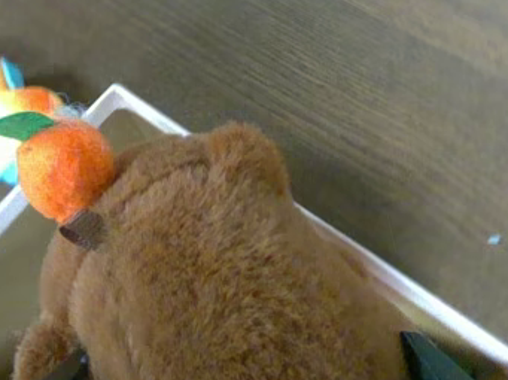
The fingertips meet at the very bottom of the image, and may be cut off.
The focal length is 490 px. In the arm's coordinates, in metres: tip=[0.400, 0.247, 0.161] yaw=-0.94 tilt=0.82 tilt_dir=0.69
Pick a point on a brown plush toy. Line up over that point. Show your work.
Brown plush toy: pixel (222, 313)
Where the gripper would land: (239, 363)
Gap right in the image ≈ -0.001 m
Gap up in the image ≈ 0.007 m
Image right, in the arm's axes = (cos(yaw), sin(yaw)) = (cos(-0.94), sin(-0.94)) = (0.590, -0.808)
Image up, in the arm's axes = (-sin(yaw), cos(yaw)) = (0.808, 0.590)
Move = gap right × image right + gap up × image up = -0.001 × (0.590, -0.808) + 0.007 × (0.808, 0.590) = (0.005, 0.005) m
Goal = tip + move = (0.400, 0.247) + (0.005, 0.005) = (0.405, 0.252) m
Distance to move = √(0.005² + 0.005²) = 0.007 m
Lined up to begin with (within 0.02 m)? 0.007 < 0.02, so yes
